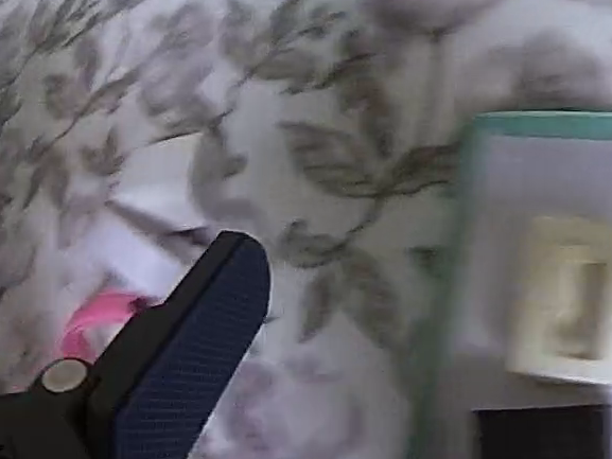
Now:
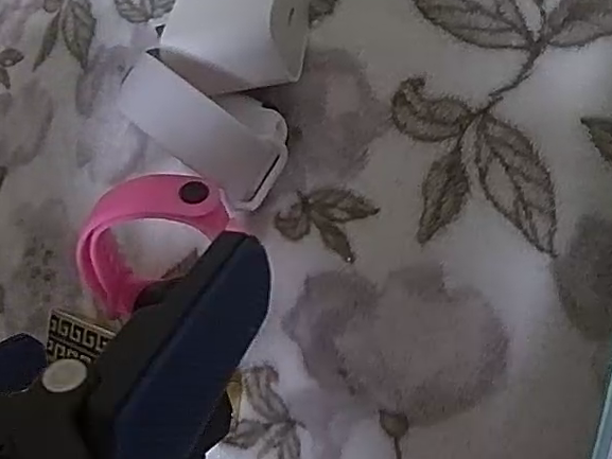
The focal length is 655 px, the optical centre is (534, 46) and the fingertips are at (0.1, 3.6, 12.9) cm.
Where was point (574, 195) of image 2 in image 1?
[409, 304]
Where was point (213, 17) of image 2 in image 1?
[152, 177]
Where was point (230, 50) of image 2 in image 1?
[165, 202]
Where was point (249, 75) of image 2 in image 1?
[180, 221]
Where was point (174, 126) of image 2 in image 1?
[128, 259]
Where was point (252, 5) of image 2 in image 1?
[179, 170]
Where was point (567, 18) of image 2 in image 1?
[406, 171]
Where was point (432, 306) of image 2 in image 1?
[311, 387]
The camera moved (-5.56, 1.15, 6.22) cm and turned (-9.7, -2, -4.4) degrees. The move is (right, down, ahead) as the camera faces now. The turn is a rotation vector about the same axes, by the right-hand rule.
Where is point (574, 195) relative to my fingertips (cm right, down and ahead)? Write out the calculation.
In image 1: (409, 304)
Lens distortion: too large to triangulate
Depth ≈ 17.7 cm
Right of the camera = (x - centre x) * depth / focal length = (574 - 534) * 17.7 / 655 = 1.1 cm
Down from the camera = (y - centre y) * depth / focal length = (195 - 46) * 17.7 / 655 = 4.0 cm
Offset = (right, down, depth) - fingertips = (1.1, 4.0, 17.7) - (0.1, 3.6, 12.9) = (1.0, 0.4, 4.8) cm
If I closed now, would that point be between the fingertips? no
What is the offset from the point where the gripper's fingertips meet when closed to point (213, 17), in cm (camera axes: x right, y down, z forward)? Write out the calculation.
In image 1: (152, 177)
Lens distortion: too large to triangulate
Depth ≈ 18.8 cm
Right of the camera ≈ -10.1 cm
Down from the camera ≈ -0.9 cm
Offset = (right, down, depth) - fingertips = (-10.1, -0.9, 18.8) - (0.1, 3.6, 12.9) = (-10.2, -4.5, 5.9) cm
If I closed now, would that point be between the fingertips? no
